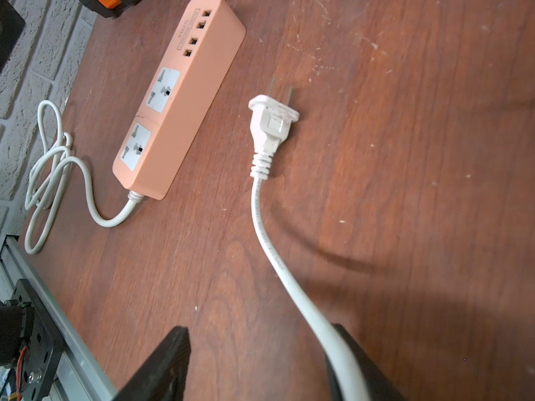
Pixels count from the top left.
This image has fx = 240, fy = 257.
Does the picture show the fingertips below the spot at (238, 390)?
no
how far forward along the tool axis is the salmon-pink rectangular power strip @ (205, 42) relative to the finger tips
about 14.6 centimeters
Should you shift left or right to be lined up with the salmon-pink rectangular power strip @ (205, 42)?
left
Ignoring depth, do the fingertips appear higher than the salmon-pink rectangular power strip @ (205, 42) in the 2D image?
no
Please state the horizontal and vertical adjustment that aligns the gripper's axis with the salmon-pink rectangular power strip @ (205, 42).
4.2 centimeters to the left / 11.1 centimeters up
